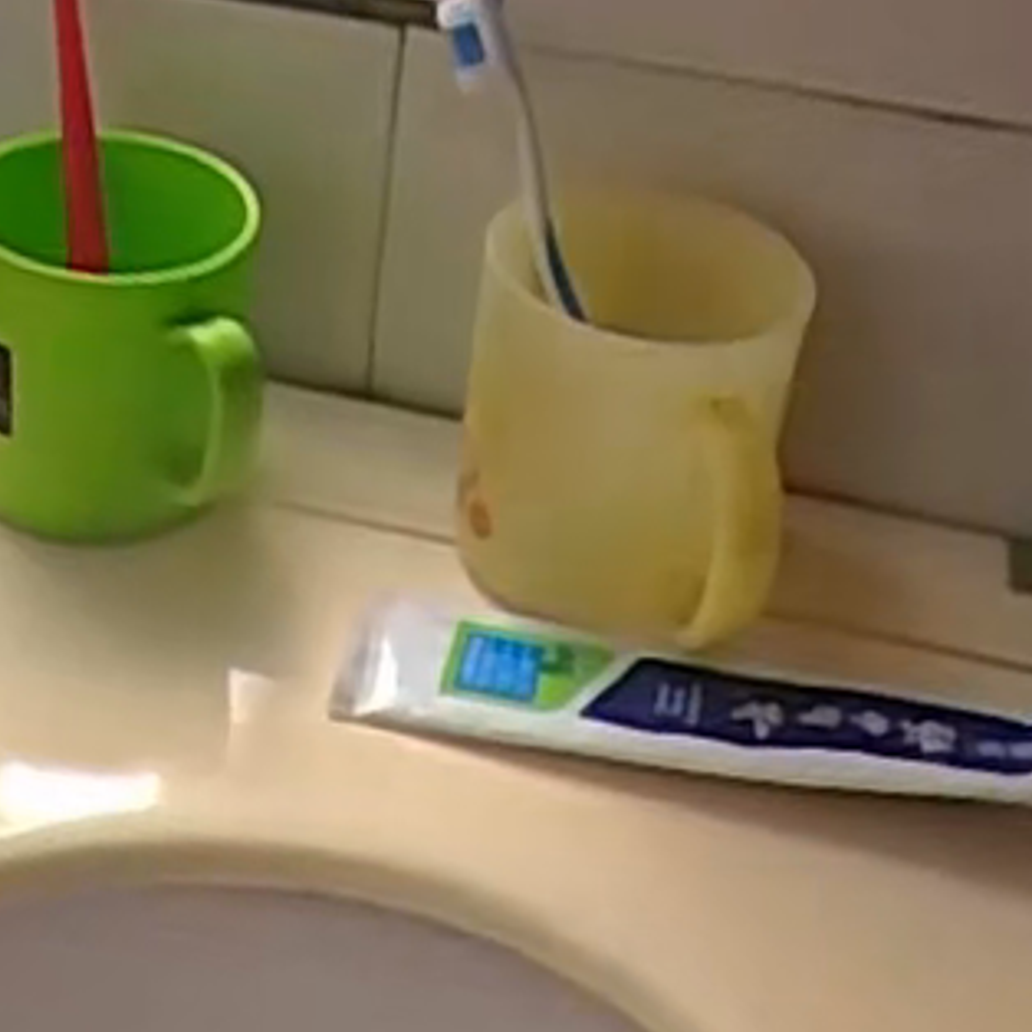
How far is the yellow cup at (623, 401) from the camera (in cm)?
60.5
